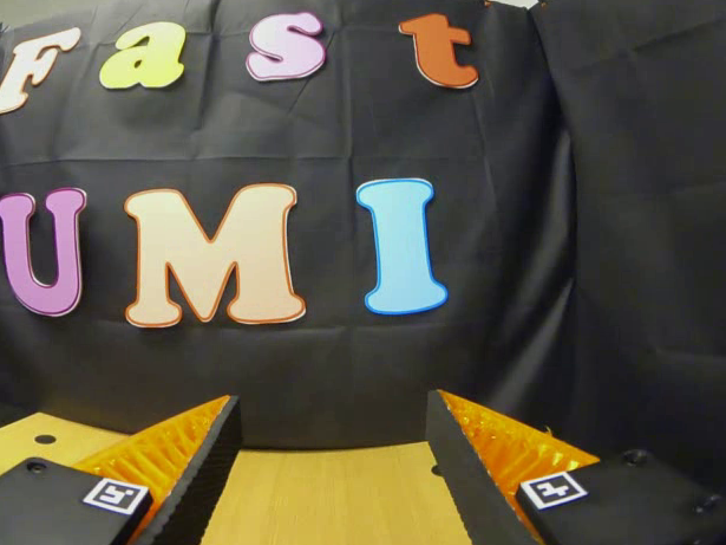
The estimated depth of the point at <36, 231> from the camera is 24.4 inches.
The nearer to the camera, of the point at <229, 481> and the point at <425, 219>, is the point at <229, 481>.
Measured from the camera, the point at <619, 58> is 25.4 inches away.
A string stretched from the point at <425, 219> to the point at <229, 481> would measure 29.6 inches.
